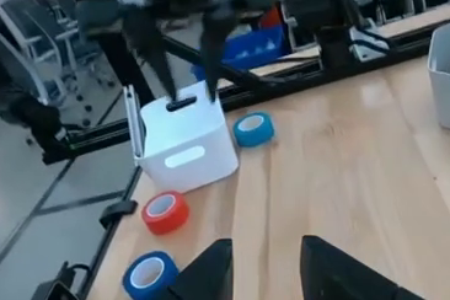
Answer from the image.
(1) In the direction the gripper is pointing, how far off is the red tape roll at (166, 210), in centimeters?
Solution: roughly 38.0 cm
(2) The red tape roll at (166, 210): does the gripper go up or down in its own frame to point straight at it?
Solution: down
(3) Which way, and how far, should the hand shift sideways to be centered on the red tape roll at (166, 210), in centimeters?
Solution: 9.0 cm to the left
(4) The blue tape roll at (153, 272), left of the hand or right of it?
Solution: left
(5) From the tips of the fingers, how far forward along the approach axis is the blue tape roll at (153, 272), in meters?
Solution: roughly 0.287 m
